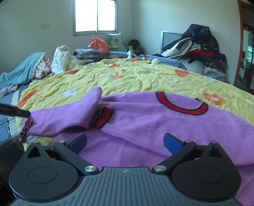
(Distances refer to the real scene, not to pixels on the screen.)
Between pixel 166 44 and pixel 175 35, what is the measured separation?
32.1 centimetres

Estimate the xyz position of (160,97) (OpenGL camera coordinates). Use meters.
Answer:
(0.100, 0.028, -0.341)

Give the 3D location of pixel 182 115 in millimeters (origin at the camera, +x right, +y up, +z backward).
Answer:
(142, -22, -279)

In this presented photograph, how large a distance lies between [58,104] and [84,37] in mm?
2279

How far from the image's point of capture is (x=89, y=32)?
204.1cm

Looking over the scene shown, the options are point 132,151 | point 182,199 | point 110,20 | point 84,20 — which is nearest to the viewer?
point 182,199

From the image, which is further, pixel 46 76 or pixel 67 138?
pixel 46 76

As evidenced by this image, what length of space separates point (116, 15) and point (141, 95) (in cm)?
292.3

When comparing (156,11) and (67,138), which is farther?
(156,11)

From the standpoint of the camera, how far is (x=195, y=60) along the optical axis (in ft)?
5.425

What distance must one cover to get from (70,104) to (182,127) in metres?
0.310

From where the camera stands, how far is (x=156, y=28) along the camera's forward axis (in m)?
2.366

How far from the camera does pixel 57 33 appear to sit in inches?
63.04

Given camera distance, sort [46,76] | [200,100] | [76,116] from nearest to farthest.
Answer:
[76,116] < [200,100] < [46,76]

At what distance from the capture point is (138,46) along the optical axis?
2814mm

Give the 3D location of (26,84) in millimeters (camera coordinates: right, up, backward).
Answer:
(-802, 178, -696)

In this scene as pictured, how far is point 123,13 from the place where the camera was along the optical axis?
2367 mm

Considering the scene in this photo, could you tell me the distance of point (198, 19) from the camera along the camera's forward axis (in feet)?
5.148

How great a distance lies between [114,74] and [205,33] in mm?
2005

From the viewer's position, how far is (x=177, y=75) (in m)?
0.595

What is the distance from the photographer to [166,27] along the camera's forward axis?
217.8 centimetres

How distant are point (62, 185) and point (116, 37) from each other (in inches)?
109.83

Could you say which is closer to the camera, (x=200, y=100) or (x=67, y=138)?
(x=67, y=138)
